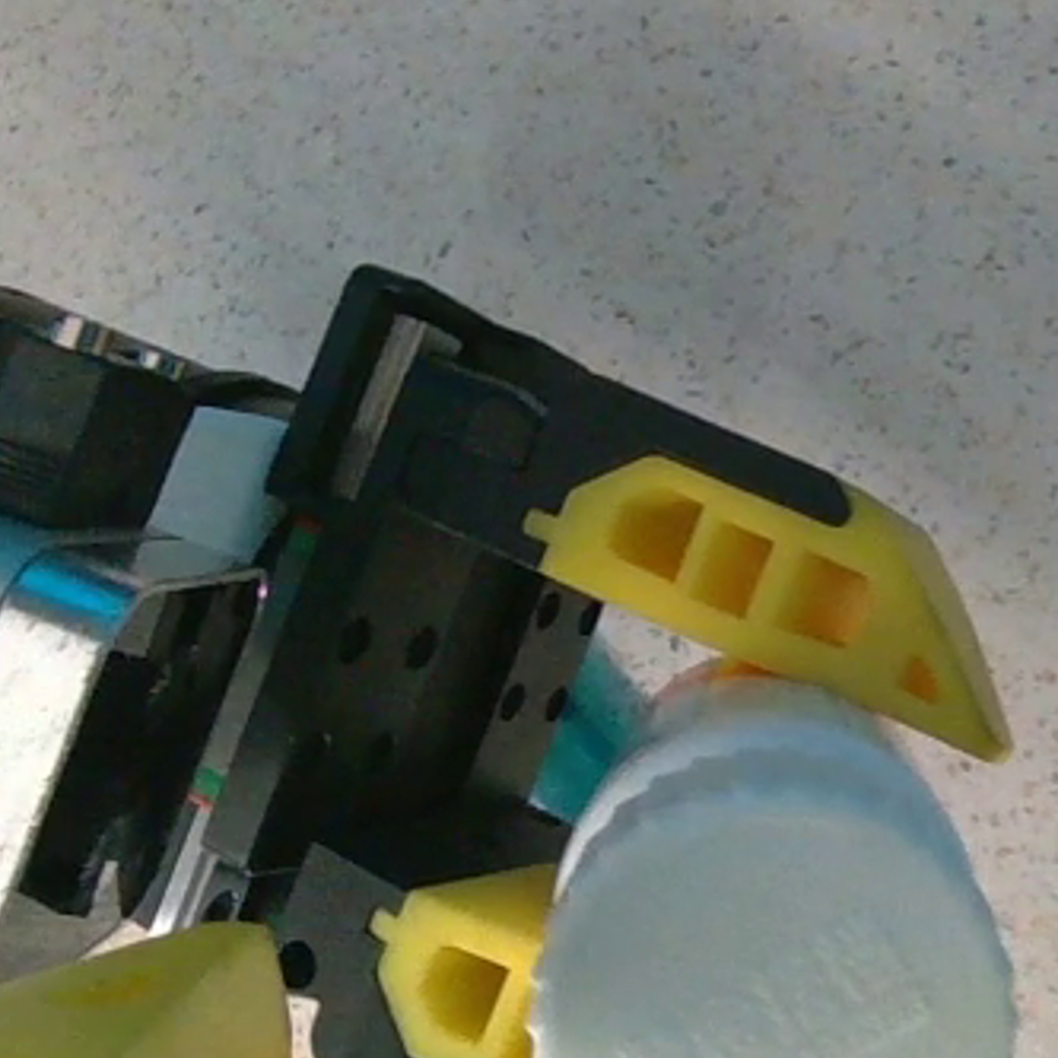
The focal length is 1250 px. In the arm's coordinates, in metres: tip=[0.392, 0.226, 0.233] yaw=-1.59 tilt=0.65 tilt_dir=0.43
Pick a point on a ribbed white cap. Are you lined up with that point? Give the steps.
Ribbed white cap: at (773, 970)
Spot straight below the gripper: (771, 952)
Offset right in the picture ≈ 0.000 m
Offset up in the picture ≈ -0.002 m
Picture right, in the arm's axes = (cos(yaw), sin(yaw)) = (cos(-1.59), sin(-1.59)) = (-0.019, -1.000)
Picture up, in the arm's axes = (-sin(yaw), cos(yaw)) = (1.000, -0.019)
Move = offset right * picture right + offset up * picture up = 0.000 * (-0.019, -1.000) + (-0.002) * (1.000, -0.019) = (-0.002, 0.000) m
Goal = tip + move = (0.392, 0.226) + (-0.002, 0.000) = (0.390, 0.226) m
Distance to move = sqrt((-0.002)^2 + 0.000^2) = 0.002 m
Lined up (within 0.02 m)? 0.002 < 0.02, so yes
